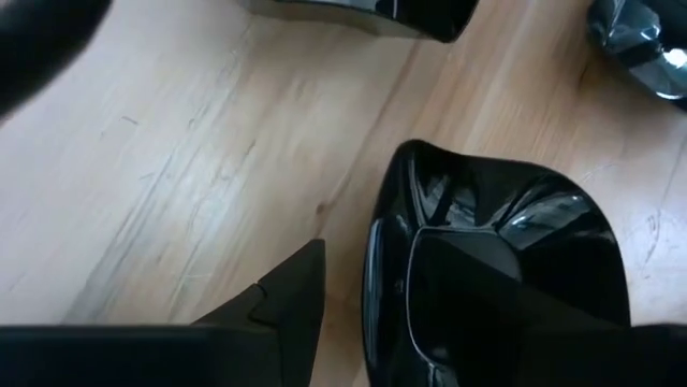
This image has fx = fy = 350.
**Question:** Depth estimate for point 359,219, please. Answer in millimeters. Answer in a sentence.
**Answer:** It's about 122 millimeters away.

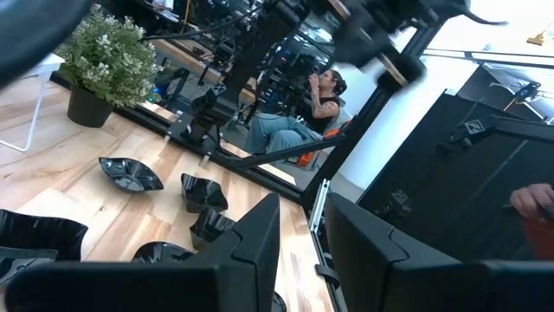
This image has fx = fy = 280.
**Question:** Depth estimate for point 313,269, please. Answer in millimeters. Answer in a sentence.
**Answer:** It's about 590 millimeters away.

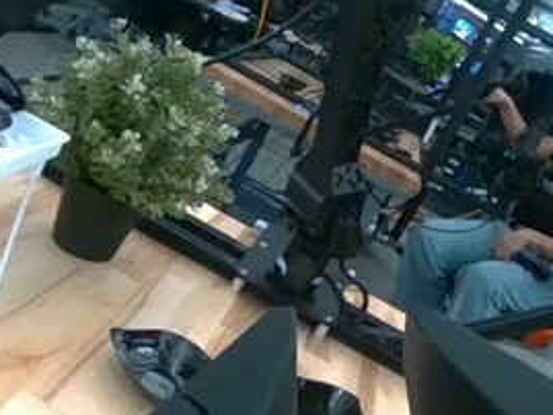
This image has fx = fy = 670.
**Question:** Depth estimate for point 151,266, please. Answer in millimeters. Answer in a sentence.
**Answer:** It's about 718 millimeters away.

